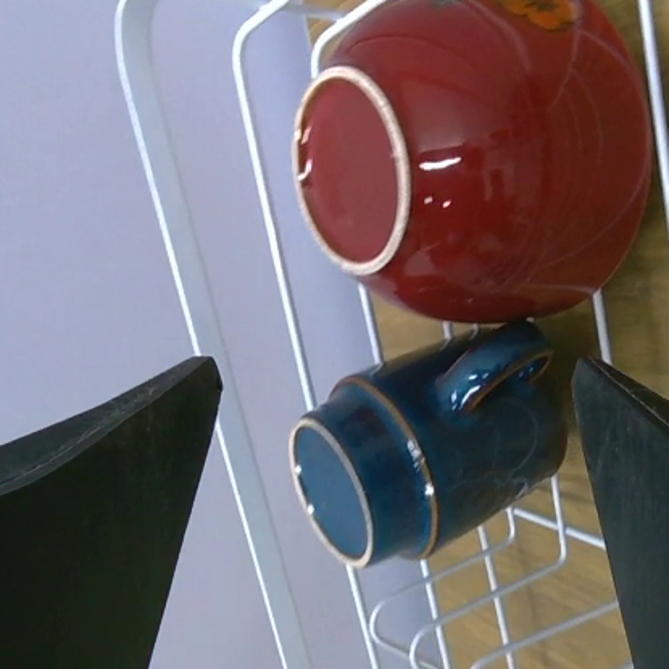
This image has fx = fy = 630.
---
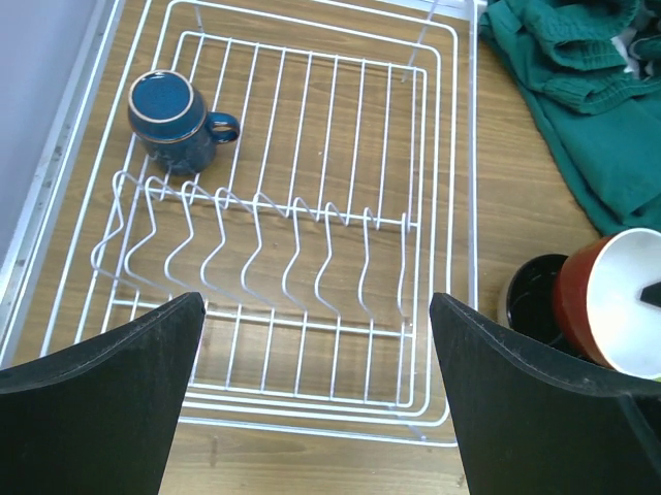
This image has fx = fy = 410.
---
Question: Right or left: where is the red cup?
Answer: Right

